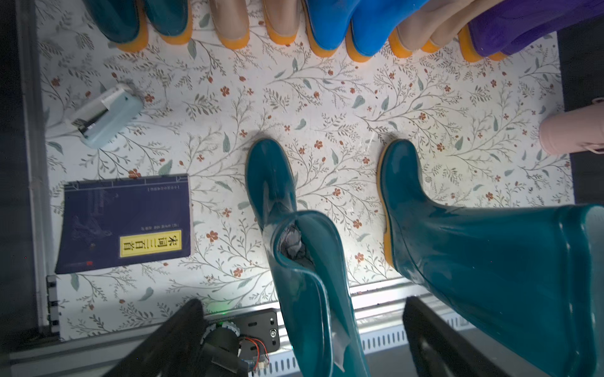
If this photo were flipped left to right, would the dark blue book at (126, 219) appear to the left or right of the blue boot at (510, 264)? right
Of two statements, 'the blue boot at (510, 264) is left of the centre' and 'the blue boot at (510, 264) is right of the centre', which is false, the second or the first? the first
Which statement about distance from the camera is false: the dark blue book at (126, 219) is nearer or the blue boot at (510, 264) is nearer? the dark blue book is nearer
